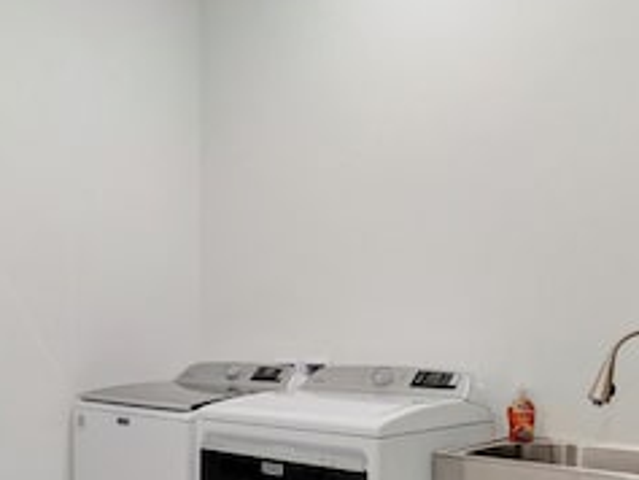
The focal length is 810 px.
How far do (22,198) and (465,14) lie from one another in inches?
64.3

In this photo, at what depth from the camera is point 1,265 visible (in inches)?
109

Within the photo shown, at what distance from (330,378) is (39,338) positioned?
1073 mm

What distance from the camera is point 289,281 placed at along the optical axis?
10.5ft

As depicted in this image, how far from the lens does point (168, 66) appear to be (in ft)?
11.6

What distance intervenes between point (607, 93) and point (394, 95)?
718 mm

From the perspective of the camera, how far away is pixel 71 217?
3032 mm

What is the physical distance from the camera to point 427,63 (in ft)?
9.61

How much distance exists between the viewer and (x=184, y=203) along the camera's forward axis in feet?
11.6

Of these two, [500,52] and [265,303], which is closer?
[500,52]

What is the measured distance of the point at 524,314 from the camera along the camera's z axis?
2621 mm

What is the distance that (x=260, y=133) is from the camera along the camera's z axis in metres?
3.39

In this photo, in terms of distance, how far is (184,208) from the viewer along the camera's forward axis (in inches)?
139

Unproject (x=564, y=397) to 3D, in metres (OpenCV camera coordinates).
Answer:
(0.71, 0.48, 2.52)

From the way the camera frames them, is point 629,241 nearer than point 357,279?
Yes

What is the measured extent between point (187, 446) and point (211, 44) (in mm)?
1874

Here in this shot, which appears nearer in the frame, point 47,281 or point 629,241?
point 629,241

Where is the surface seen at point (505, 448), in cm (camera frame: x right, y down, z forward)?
(54, 63, 246)

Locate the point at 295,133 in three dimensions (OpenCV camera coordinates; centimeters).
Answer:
(-11, -40, 326)

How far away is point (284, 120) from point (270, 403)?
4.02ft

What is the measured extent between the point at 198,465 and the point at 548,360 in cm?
112
